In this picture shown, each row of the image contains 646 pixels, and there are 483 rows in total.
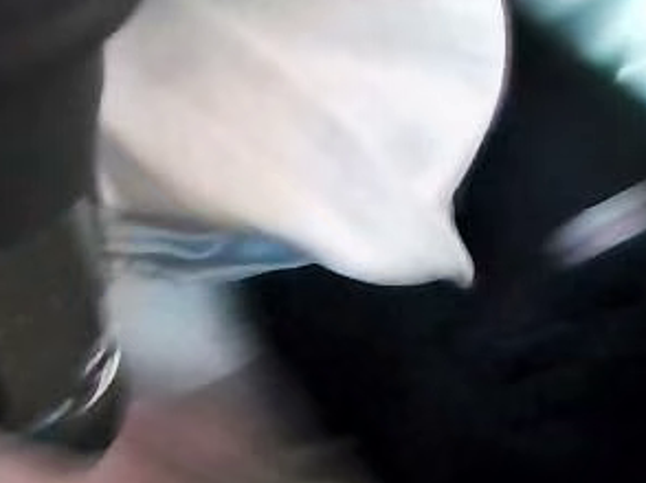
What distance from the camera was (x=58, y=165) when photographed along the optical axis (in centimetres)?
8.2

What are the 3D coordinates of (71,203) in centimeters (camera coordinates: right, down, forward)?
(-3.4, -0.5, 8.9)

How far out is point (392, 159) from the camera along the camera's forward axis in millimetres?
132

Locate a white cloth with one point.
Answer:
(302, 117)

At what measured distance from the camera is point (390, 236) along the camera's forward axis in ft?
0.452

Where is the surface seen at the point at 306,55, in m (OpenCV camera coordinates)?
(-0.003, -0.033, 0.122)

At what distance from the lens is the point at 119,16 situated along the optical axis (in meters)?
0.071

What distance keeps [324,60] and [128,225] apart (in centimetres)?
5.6

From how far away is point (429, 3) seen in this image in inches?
4.87

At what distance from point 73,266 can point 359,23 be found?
6.5cm

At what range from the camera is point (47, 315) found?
10.1 cm

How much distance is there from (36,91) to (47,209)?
0.022 meters

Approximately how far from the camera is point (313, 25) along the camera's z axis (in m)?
0.121

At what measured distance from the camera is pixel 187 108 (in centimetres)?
12.2
